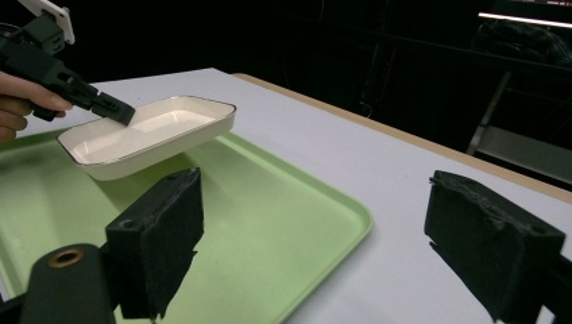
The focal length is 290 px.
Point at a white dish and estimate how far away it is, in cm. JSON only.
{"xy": [176, 123], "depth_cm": 36.7}
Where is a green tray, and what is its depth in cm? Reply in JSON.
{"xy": [286, 226], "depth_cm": 28.5}
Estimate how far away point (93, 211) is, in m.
0.28
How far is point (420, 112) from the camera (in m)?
1.71
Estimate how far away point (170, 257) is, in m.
0.07
